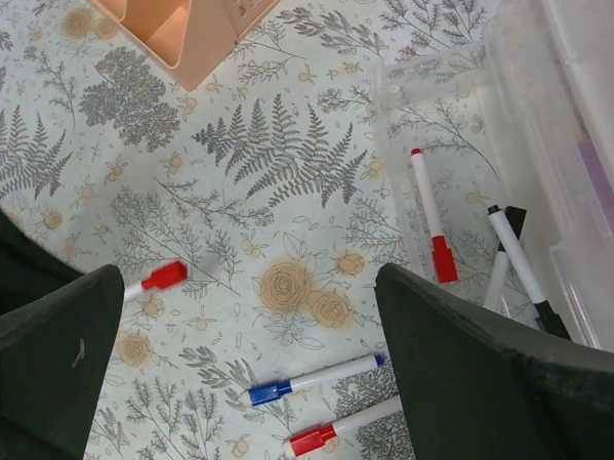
- As the camera sees it, on which side, right or left, is the red-capped marker at 444,262 free to be touched without a sideways swipe also catching the red marker at 309,440? Format: JSON
- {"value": "right"}
- Counting pixel rows from the top of the image, which of the red-capped marker at 444,262 or the red marker at 309,440 has the higher row index? Format: JSON
- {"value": "the red marker"}
- Moving a pointer rightward across the image, is the blue marker at 263,393 reached after the red-capped marker at 444,262? Format: JSON
- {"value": "no"}
- Looking from the bottom of the picture upward, is the red-capped marker at 444,262 seen later than the blue marker at 263,393? Format: JSON
- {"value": "yes"}
